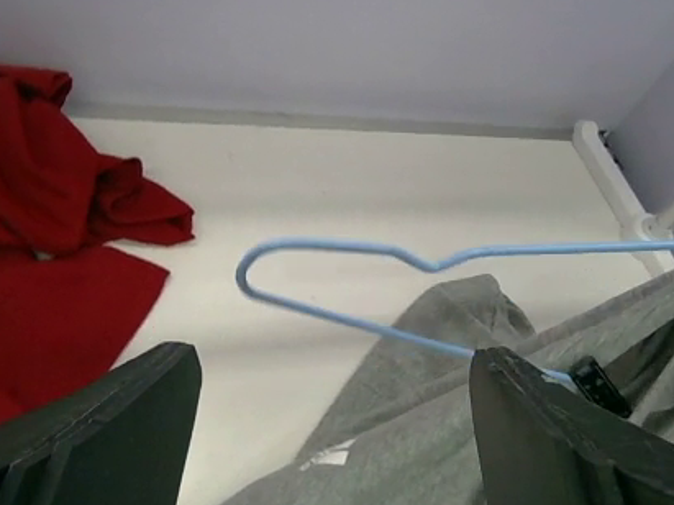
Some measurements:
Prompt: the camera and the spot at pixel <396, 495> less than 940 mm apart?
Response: yep

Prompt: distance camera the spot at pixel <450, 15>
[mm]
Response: 681 mm

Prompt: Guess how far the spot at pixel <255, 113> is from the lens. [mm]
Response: 712 mm

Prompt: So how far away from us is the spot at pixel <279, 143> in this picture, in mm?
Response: 695 mm

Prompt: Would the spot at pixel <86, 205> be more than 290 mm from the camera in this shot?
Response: yep

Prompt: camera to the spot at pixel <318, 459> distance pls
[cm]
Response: 41.4 cm

